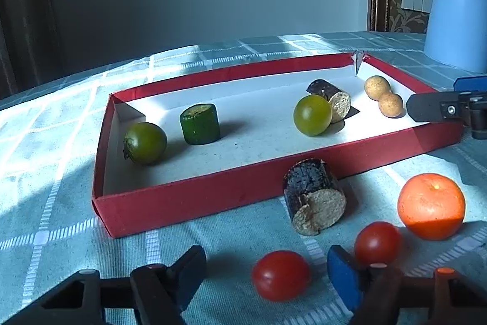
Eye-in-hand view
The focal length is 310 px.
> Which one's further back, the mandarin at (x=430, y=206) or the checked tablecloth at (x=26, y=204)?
checked tablecloth
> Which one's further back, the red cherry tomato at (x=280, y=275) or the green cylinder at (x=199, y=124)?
green cylinder
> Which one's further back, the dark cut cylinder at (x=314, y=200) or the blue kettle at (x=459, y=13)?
blue kettle
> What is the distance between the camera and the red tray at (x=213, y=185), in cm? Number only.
18.2
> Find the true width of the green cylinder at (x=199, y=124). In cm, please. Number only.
3.2
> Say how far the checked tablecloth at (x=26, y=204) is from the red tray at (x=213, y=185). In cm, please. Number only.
17.6
